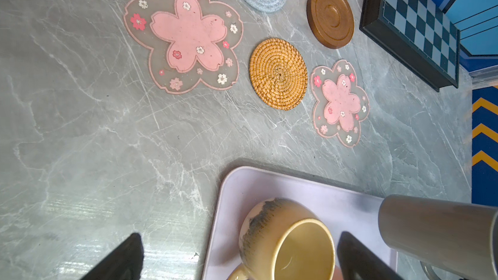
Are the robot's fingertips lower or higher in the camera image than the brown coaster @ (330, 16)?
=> lower
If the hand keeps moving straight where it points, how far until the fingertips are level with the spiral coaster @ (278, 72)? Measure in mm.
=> 258
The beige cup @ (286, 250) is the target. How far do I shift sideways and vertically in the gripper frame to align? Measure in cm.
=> 5.7 right, then 15.4 down
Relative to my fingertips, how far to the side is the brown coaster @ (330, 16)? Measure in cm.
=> 16.4 right
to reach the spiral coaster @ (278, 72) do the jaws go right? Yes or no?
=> yes
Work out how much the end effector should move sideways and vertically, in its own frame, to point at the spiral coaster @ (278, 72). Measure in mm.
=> 58 right, then 23 up
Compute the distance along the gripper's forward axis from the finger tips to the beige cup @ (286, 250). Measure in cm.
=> 10.0
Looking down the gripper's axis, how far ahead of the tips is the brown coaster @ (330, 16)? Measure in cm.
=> 35.8
